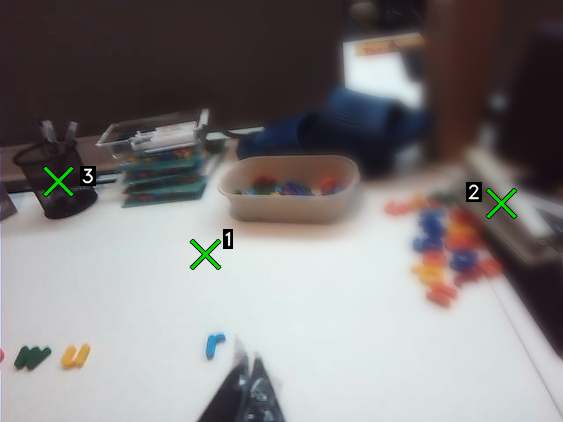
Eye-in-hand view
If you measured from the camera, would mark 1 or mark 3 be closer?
Mark 1 is the nearer one.

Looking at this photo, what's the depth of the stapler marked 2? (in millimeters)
Estimated at 438 millimeters.

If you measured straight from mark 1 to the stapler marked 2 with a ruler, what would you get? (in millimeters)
Roughly 348 millimeters in a straight line.

